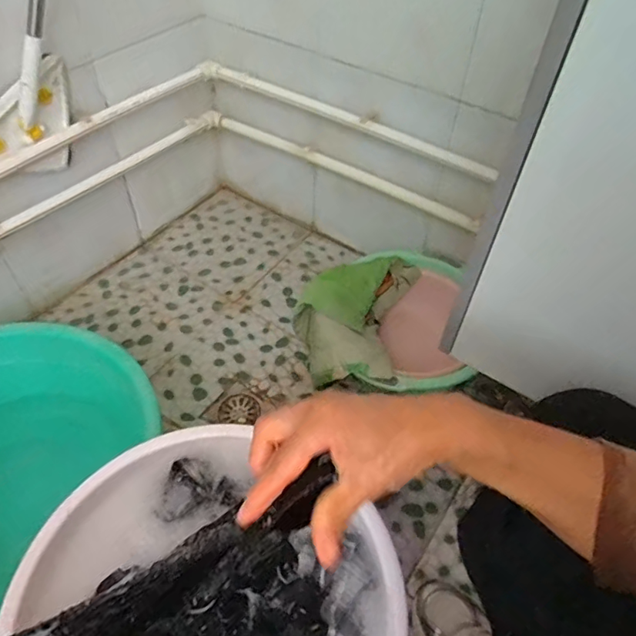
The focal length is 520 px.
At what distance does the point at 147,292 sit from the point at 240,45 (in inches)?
23.04

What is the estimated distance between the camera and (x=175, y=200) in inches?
51.57

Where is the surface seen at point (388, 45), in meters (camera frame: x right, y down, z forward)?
(0.130, -0.503, 0.958)

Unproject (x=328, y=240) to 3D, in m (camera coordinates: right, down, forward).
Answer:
(0.026, -0.193, 1.291)

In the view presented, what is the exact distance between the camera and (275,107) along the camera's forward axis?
112.0 cm

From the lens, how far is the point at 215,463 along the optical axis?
55.4 cm

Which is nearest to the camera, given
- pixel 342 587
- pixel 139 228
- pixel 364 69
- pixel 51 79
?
pixel 342 587

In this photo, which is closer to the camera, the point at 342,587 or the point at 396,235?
the point at 342,587

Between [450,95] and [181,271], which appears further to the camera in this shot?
[181,271]

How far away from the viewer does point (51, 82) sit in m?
0.89

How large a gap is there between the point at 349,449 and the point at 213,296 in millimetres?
880

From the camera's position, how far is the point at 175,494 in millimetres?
543

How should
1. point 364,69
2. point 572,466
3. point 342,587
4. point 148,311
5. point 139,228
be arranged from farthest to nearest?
point 139,228 > point 148,311 > point 364,69 > point 342,587 > point 572,466

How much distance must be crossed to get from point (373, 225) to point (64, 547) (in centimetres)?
90.7

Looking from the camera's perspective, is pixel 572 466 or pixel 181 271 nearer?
pixel 572 466

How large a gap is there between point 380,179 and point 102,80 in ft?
1.90

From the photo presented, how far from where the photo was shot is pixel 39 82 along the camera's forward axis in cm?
85.9

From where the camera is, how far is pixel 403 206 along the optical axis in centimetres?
108.9

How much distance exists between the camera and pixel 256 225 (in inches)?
52.70

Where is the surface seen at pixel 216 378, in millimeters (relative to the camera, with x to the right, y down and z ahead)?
(-203, 121, 1038)

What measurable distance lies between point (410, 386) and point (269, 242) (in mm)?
584

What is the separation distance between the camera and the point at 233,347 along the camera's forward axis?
3.567 ft
